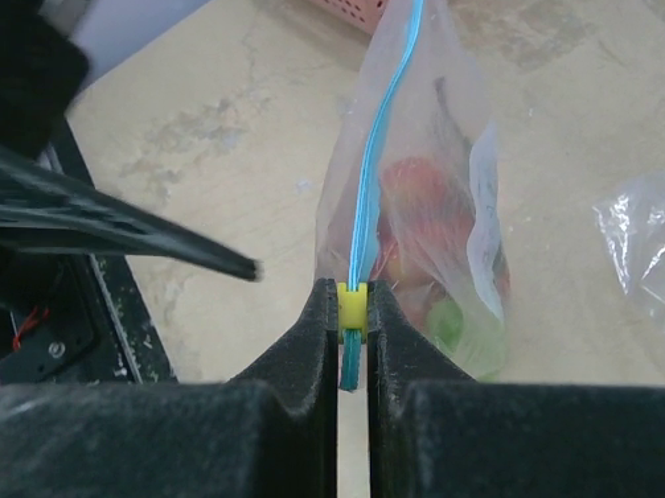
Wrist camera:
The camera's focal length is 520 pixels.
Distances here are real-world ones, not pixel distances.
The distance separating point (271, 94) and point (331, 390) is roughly 51.4 cm.
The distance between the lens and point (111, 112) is 62.4 cm.
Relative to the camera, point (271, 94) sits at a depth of 55.0 cm.
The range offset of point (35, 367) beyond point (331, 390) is 40.2 cm.
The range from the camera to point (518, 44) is 47.4 cm.
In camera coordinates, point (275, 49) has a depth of 57.8 cm.
